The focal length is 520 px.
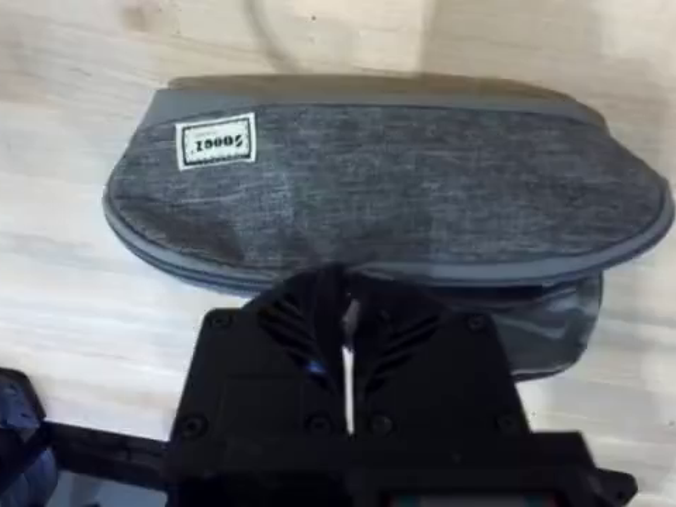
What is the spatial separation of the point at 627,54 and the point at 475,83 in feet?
0.21

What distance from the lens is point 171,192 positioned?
0.726 ft

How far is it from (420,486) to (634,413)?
328mm

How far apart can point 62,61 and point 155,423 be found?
313mm

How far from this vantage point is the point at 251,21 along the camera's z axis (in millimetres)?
230

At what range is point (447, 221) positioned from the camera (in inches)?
8.10

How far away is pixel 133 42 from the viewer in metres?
0.24

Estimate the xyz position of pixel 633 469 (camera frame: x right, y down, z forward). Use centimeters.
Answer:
(22.8, 16.7, 39.7)

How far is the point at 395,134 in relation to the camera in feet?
0.70

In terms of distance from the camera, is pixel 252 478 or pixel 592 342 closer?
pixel 252 478

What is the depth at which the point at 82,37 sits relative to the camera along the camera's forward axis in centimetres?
24.6

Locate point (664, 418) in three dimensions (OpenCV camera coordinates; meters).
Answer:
(0.227, 0.115, 0.356)

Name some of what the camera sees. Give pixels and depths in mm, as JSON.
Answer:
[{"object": "white label", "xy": [213, 144], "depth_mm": 222}]

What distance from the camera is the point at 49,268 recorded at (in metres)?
0.35

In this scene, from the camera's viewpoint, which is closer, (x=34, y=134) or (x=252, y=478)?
(x=252, y=478)

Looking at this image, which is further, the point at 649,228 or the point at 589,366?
the point at 589,366

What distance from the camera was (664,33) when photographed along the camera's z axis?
0.21 m
